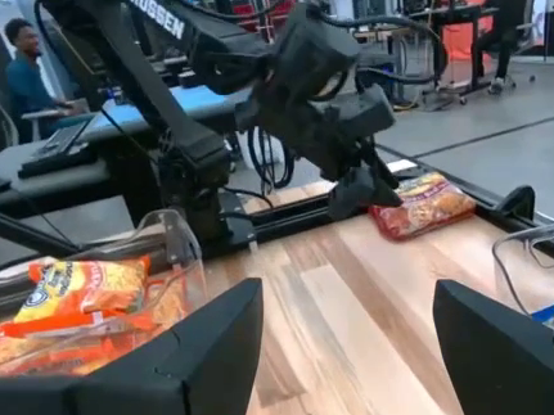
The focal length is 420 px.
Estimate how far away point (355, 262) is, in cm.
54.8
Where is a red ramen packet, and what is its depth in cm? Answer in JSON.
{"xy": [438, 204], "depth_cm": 57.9}
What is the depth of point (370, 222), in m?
0.645
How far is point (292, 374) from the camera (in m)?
0.389
